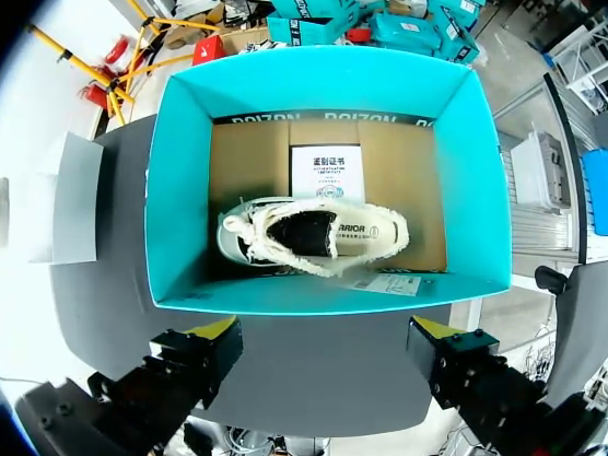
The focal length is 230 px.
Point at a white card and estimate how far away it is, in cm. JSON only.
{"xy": [323, 171], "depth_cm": 34.5}
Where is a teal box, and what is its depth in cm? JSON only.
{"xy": [207, 94], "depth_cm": 25.1}
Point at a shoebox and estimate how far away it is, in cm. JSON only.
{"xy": [226, 132], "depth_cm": 33.8}
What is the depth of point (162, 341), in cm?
6.4
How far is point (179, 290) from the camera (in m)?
0.246
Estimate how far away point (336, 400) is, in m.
0.353
